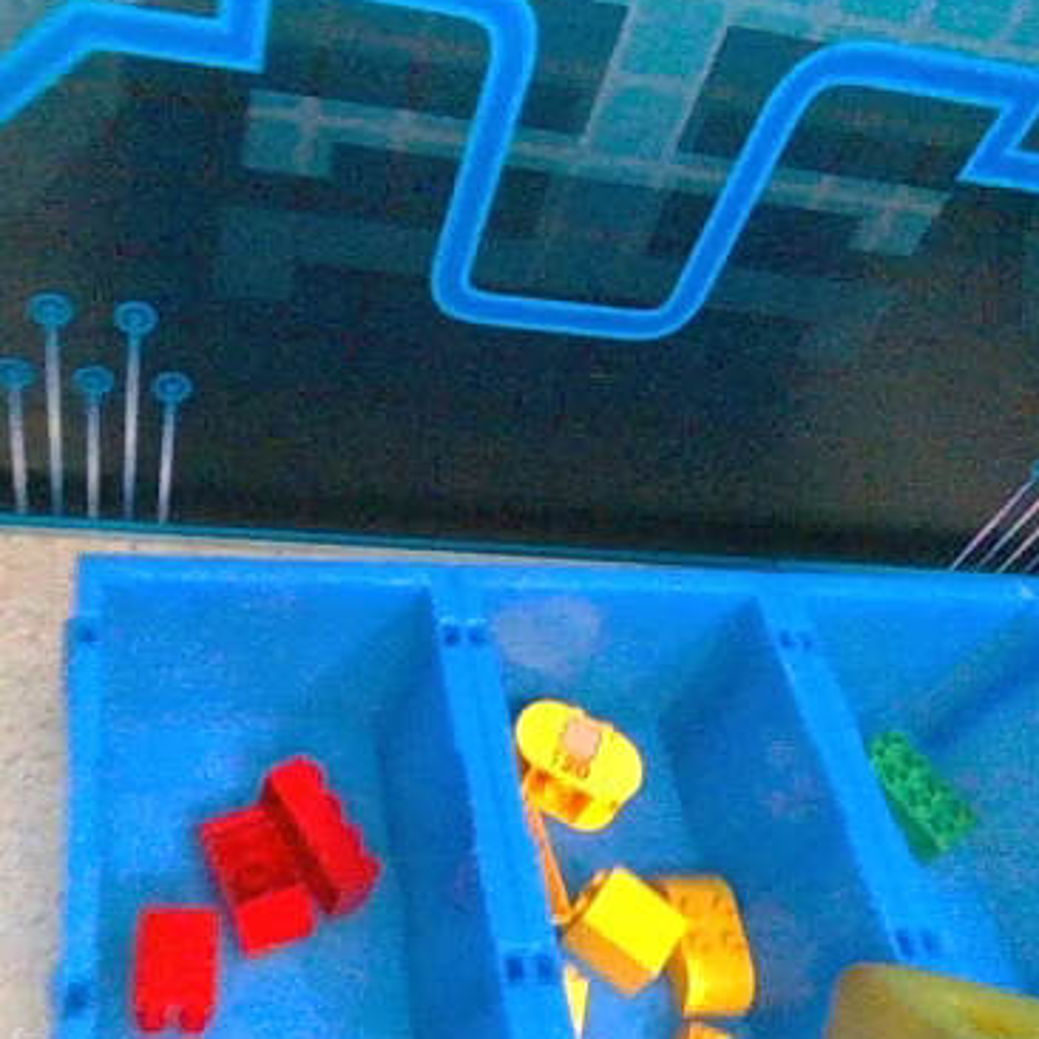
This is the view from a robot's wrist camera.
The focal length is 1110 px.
If the yellow lego located at 623,932 were nudged slightly leftward in the image, would it get farther sideways from the red lego located at 174,938?
A: no
B: yes
A
Suppose the image is rotated so its right edge becomes the top edge. Would the yellow lego located at 623,932 be below or above the red lego located at 174,938?
A: above
B: below
A
